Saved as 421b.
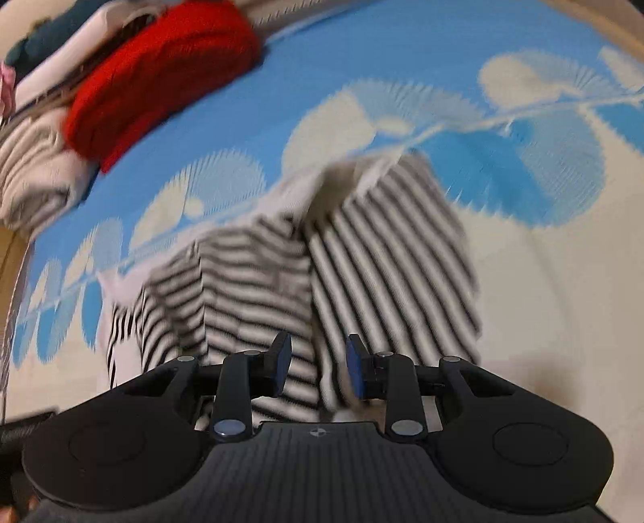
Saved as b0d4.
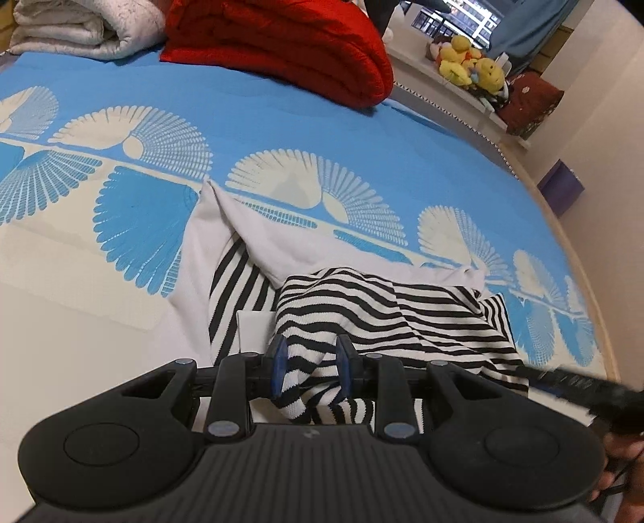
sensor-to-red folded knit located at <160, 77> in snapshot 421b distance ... 21 in
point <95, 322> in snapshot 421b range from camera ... 16 in
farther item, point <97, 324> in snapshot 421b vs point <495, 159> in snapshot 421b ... Point <97, 324> in snapshot 421b
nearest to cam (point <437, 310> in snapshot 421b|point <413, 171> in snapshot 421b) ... Point <437, 310> in snapshot 421b
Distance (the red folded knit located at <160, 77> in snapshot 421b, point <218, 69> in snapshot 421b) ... 6 in
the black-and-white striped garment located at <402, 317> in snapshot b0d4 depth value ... 11 in
